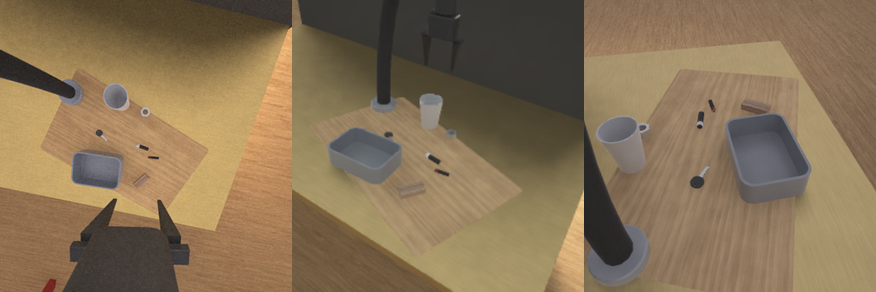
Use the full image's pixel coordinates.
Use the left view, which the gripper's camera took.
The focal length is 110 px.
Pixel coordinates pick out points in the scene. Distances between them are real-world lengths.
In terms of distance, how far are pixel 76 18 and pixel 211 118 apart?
0.61m

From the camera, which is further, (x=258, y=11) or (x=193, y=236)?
(x=193, y=236)

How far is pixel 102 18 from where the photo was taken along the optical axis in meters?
0.40

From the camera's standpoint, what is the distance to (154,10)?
390 mm

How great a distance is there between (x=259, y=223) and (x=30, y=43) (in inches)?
93.94

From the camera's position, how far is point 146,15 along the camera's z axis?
0.39 m

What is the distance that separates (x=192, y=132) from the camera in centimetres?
45.2

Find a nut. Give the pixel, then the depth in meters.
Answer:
(145, 109), 0.425 meters

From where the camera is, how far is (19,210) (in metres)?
1.36

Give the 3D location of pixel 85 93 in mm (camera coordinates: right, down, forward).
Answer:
(-233, -201, 435)

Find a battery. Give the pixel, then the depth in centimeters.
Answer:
(142,147), 45.0 centimeters

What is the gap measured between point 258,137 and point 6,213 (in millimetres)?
3018

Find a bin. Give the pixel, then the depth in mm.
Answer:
(97, 169), 479 mm

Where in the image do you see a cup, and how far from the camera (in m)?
(116, 97), 0.416 m

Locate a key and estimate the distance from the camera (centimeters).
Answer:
(100, 134), 45.5 centimeters

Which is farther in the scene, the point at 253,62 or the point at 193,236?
the point at 193,236

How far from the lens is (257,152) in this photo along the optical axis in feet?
3.98

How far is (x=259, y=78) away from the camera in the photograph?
0.42m

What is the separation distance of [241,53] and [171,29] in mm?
265

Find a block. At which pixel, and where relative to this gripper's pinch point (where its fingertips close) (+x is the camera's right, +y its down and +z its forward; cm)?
[141, 181], offset (-0.5, 6.6, 30.2)

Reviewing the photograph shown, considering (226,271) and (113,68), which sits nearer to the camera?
(113,68)

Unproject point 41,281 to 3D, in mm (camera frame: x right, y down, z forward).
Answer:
(-1408, 1823, 1528)

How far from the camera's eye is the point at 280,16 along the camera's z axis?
0.37m
